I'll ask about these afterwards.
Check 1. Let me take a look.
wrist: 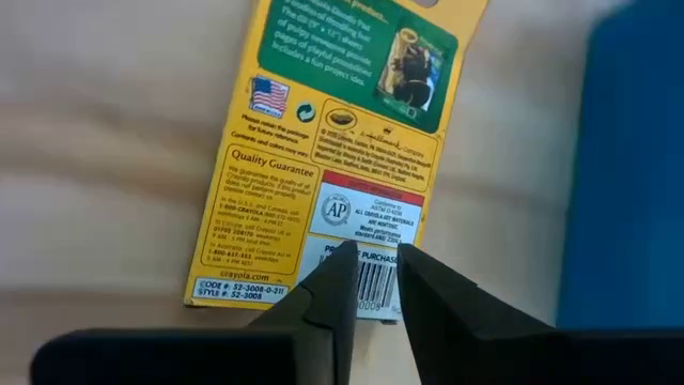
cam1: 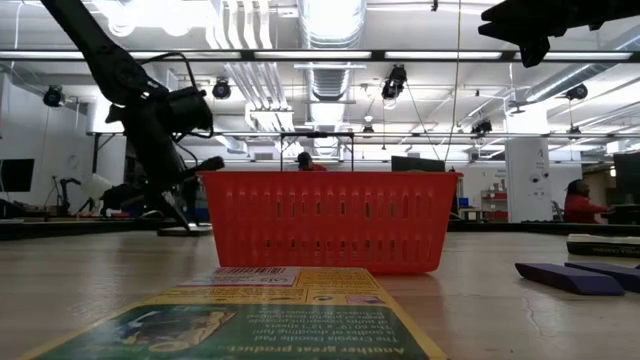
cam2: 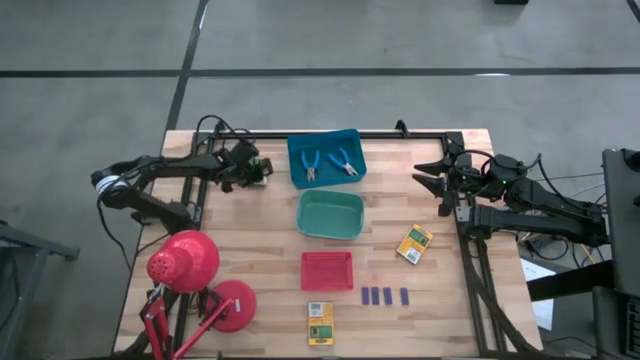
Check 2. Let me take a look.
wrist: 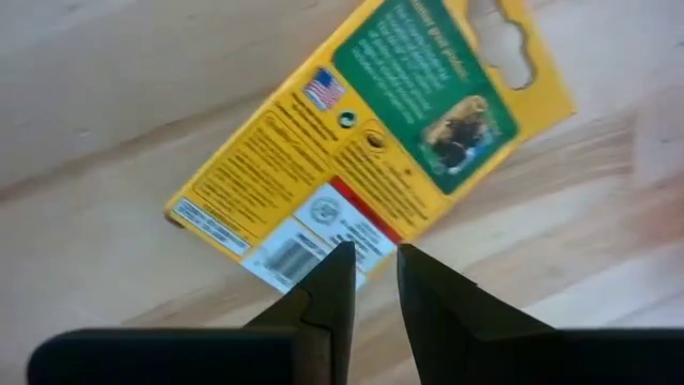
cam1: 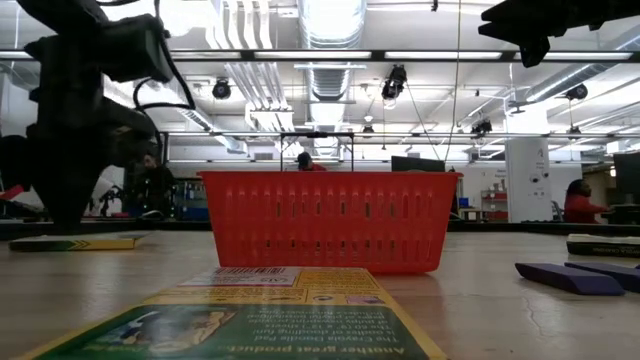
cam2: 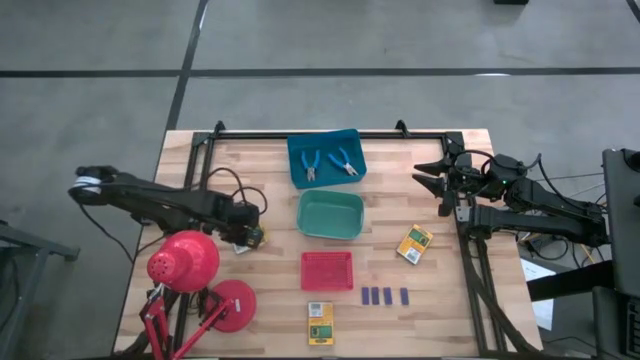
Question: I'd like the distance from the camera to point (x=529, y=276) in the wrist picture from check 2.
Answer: 16.7 cm

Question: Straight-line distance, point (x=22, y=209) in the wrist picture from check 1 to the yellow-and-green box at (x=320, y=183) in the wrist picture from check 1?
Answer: 6.8 cm

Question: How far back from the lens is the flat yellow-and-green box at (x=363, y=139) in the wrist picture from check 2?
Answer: 10.1 cm

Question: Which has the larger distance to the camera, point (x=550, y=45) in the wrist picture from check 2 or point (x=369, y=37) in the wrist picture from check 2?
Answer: point (x=550, y=45) in the wrist picture from check 2

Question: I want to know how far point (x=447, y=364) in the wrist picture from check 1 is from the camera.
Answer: 6.7 cm

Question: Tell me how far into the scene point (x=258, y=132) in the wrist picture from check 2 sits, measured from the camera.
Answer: 9.5 cm

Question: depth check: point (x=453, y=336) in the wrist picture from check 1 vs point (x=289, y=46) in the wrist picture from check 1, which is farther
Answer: point (x=289, y=46) in the wrist picture from check 1

